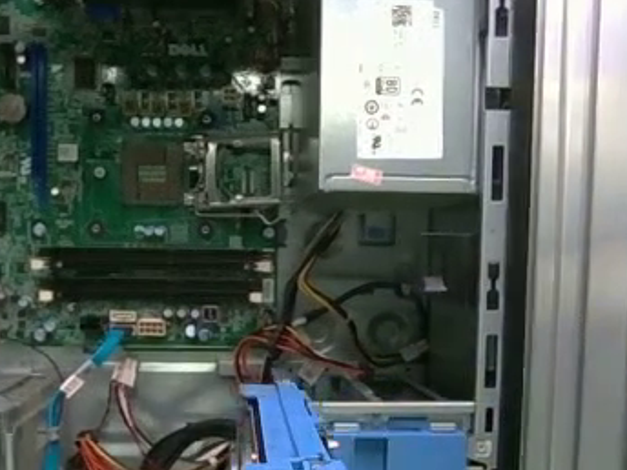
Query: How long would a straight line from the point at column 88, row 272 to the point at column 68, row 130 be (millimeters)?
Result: 97 mm or so.
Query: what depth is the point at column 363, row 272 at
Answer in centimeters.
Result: The depth is 51.3 cm.
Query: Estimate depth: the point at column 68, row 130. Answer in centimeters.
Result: Approximately 48.4 cm.
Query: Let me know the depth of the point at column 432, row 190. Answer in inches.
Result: About 14.5 in from the camera.
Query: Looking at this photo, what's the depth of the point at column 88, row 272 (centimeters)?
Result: 47.6 cm, roughly.
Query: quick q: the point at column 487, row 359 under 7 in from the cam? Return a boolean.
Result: false
